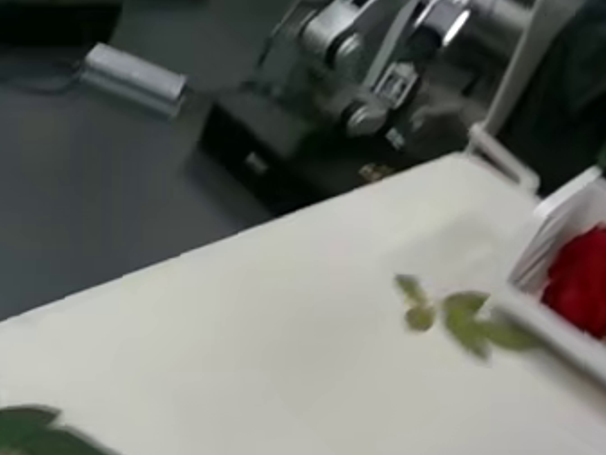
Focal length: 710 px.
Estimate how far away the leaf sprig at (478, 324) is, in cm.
74.0
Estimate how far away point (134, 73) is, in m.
2.647
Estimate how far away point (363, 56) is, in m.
2.277
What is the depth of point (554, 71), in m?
1.328
